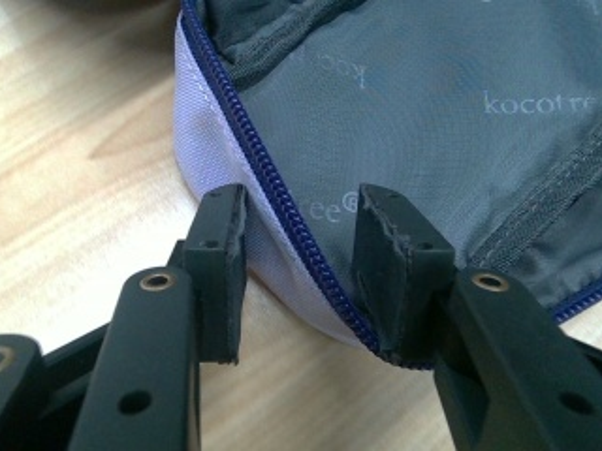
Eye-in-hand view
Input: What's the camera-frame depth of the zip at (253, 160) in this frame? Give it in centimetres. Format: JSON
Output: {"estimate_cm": 7.9}
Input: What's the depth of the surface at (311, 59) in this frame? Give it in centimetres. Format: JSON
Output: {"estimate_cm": 12.0}
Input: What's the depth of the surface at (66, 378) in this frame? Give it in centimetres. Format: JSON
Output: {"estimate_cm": 6.2}
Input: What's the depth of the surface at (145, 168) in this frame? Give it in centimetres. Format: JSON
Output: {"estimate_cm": 11.9}
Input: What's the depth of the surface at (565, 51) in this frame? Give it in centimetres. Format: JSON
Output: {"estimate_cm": 13.9}
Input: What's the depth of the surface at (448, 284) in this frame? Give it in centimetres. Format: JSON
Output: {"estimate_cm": 7.5}
